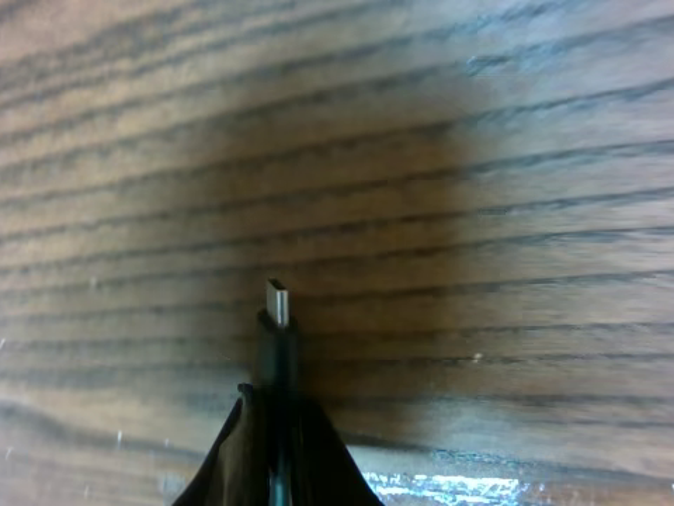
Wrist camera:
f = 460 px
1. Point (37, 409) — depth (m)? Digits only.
0.108
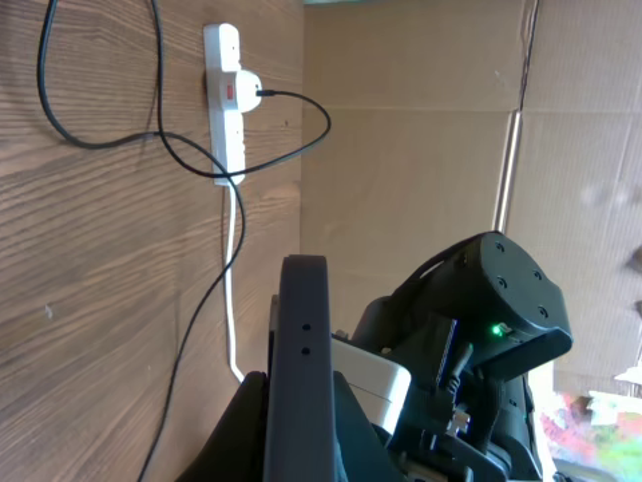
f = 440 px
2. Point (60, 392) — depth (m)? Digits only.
0.353
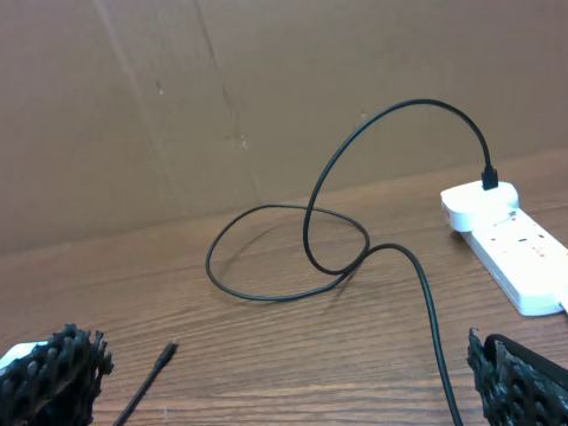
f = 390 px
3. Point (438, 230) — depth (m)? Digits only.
0.446
